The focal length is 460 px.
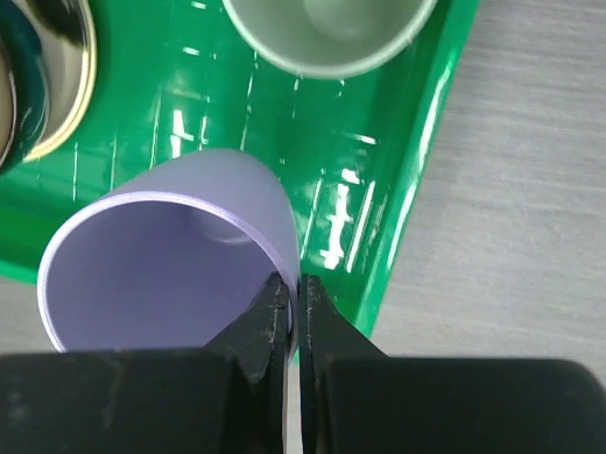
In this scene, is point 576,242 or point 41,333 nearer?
point 576,242

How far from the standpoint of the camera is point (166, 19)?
26.6cm

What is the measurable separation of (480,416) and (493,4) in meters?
0.260

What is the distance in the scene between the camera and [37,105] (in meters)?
0.235

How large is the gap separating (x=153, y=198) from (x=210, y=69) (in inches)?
7.02

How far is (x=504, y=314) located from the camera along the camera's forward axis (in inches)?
11.71

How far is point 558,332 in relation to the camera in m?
0.295

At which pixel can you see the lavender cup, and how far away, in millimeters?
(164, 264), 189 millimeters

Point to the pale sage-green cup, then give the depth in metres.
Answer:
(332,1), 0.247 metres

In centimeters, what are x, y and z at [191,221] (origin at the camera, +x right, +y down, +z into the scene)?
(-5.3, -0.2, 21.7)

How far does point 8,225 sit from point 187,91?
0.504 feet

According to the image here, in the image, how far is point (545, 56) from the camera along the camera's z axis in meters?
0.242

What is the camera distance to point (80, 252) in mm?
142

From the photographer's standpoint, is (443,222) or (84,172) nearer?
(443,222)

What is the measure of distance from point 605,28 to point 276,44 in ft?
0.597

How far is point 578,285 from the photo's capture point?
0.283 metres

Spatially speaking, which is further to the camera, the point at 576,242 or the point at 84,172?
the point at 84,172

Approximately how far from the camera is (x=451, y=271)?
29.3 centimetres

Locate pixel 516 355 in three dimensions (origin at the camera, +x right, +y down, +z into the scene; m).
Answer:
(0.145, 0.087, 0.306)
